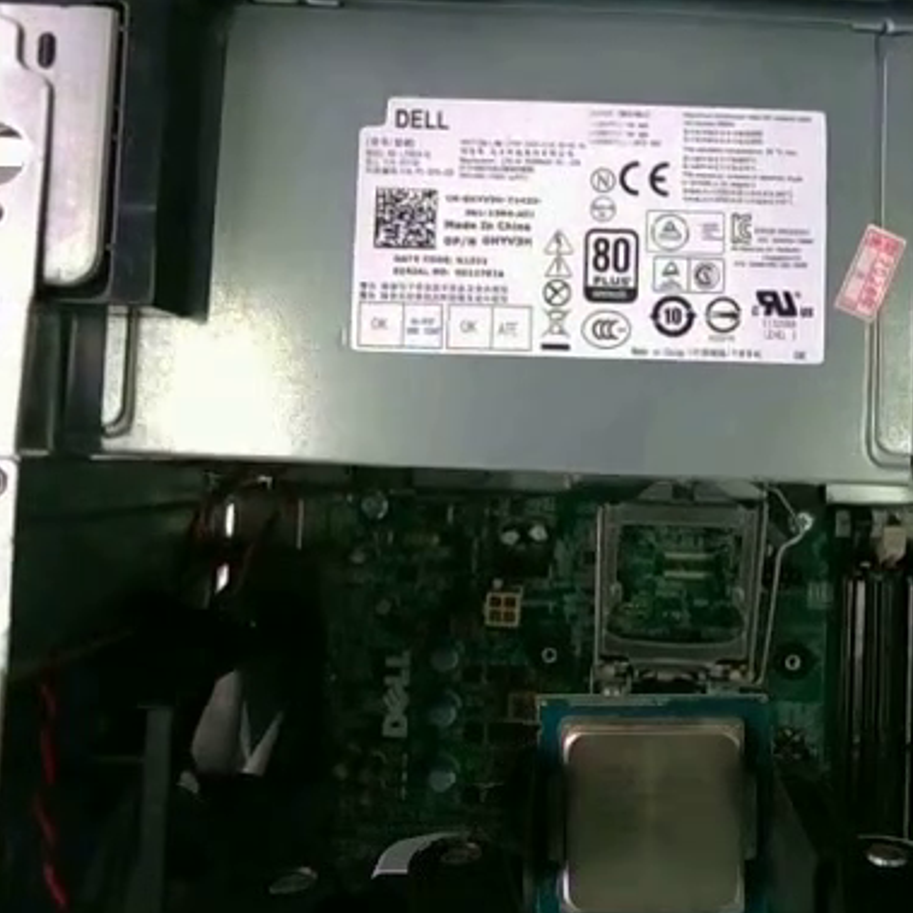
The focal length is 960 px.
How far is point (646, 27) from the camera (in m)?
0.16
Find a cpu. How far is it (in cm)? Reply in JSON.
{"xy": [654, 813], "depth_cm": 15.2}
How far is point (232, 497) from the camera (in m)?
0.26
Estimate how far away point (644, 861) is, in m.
0.15
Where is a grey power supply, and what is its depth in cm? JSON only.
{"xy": [555, 230], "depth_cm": 15.7}
